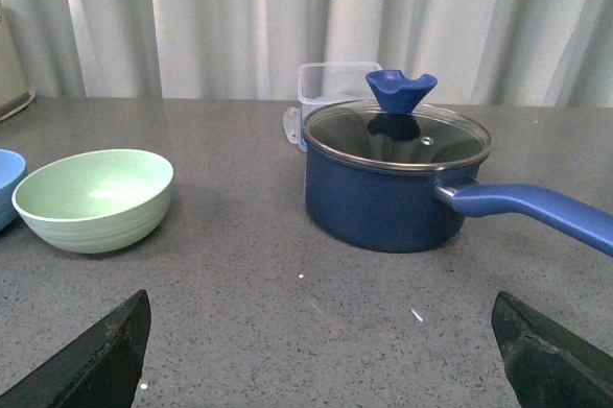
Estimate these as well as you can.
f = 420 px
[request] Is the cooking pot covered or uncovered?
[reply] Covered with a lid
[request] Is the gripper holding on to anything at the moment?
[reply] No, the gripper isn't holding or touching anything.
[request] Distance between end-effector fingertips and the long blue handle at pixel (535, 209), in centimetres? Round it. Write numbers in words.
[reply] twenty-three centimetres
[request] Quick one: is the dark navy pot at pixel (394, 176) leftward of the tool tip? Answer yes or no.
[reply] no
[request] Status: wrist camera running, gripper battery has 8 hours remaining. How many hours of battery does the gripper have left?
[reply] The gripper battery has 8 hours left.
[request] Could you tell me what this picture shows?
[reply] A speckled grey surface holds a blue pot with a glass lid, a pale green bowl, part of a blue item at the left and a clear plastic container at the back, with dark gripper fingers in the lower corners.
